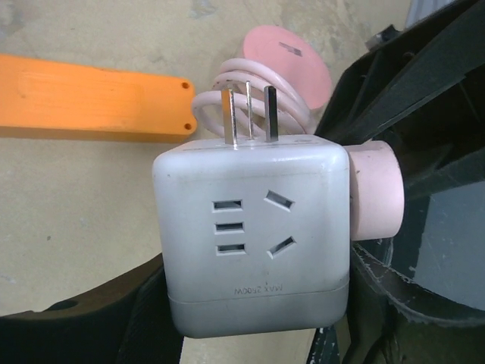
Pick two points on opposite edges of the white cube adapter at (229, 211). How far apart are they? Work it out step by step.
Actual span ≈ 5.5 cm
Opposite edges: (159, 218), (349, 201)
Apparent span = √((349 - 159)² + (218 - 201)²) = 191 px
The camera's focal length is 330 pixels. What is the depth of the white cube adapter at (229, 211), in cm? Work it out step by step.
Distance = focal length × actual span / apparent span = 330 × 5.5 / 191 = 9.5 cm
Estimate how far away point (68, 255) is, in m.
0.24
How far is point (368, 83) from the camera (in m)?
0.15
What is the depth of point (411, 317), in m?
0.07
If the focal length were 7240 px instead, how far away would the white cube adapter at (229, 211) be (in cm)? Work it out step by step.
Distance = focal length × actual span / apparent span = 7240 × 5.5 / 191 = 208.5 cm
